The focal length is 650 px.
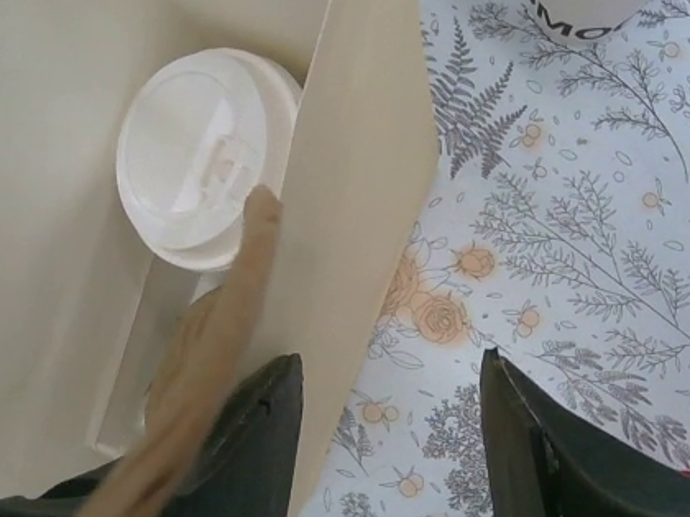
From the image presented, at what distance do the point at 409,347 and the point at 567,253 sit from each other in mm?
106

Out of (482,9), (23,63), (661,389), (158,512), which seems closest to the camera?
(158,512)

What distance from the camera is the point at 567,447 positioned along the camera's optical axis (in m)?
0.087

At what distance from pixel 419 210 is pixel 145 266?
15.6 centimetres

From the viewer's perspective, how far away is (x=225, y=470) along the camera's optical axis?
84 mm

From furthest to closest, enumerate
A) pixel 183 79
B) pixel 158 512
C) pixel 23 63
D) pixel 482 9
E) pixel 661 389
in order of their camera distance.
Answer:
pixel 482 9 → pixel 661 389 → pixel 183 79 → pixel 23 63 → pixel 158 512

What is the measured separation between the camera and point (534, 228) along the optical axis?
37.0 centimetres

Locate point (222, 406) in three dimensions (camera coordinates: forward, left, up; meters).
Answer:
(0.109, 0.020, -0.025)

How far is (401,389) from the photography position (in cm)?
37.3

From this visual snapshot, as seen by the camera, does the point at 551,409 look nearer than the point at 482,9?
Yes

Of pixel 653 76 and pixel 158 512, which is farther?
pixel 653 76

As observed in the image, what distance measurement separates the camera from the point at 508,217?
0.372 meters

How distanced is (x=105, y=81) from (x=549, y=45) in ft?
0.825

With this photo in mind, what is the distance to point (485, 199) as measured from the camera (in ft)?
1.232

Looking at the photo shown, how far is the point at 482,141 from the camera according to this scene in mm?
379

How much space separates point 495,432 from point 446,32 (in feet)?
1.028

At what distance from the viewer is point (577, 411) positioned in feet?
1.170

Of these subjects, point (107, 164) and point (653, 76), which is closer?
point (107, 164)

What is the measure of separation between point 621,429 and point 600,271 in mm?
91

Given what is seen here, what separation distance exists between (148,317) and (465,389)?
178mm

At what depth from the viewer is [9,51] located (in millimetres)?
215

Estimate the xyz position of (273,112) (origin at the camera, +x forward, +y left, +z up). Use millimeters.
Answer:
(241, 26, 53)

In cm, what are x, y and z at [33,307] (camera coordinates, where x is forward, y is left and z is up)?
(25.0, 11.6, -1.9)
